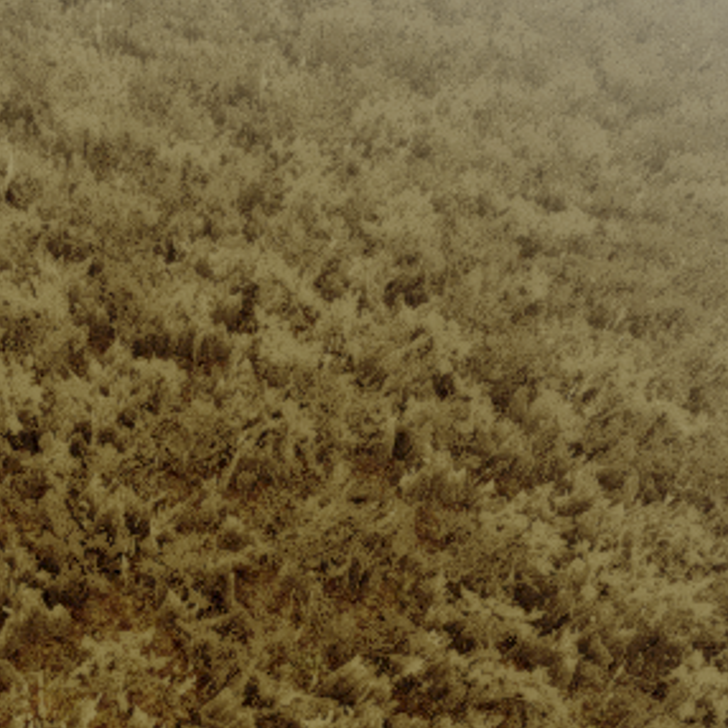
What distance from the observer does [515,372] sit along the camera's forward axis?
647 cm

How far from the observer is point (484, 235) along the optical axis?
26.1 feet

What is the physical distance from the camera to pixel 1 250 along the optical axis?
18.3 feet

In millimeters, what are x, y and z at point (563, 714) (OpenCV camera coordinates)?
(1015, 1851, 4388)

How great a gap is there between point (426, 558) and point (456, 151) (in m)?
4.64

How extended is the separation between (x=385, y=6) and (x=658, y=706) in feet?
29.9

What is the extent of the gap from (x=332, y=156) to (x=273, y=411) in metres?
3.76

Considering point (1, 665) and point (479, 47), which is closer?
point (1, 665)

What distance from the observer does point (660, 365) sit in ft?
23.4

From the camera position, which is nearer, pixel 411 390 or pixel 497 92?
pixel 411 390

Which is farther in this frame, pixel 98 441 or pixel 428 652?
pixel 98 441

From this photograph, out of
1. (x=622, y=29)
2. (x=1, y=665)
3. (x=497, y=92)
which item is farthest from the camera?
(x=622, y=29)

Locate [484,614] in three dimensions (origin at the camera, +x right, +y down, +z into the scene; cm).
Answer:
(65, 142, 465)

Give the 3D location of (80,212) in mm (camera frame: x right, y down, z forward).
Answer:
(-2044, -1076, 5660)

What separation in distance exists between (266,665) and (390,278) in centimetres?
371

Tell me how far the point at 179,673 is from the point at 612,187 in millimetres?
7469

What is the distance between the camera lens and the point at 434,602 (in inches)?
193

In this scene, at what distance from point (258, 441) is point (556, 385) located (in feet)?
7.90

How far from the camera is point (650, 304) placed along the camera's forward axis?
769 centimetres

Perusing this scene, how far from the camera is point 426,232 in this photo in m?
7.09

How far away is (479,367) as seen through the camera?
6.73 meters

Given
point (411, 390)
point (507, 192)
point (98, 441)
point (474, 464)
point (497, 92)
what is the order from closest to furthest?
point (98, 441) → point (474, 464) → point (411, 390) → point (507, 192) → point (497, 92)

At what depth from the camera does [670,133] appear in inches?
406
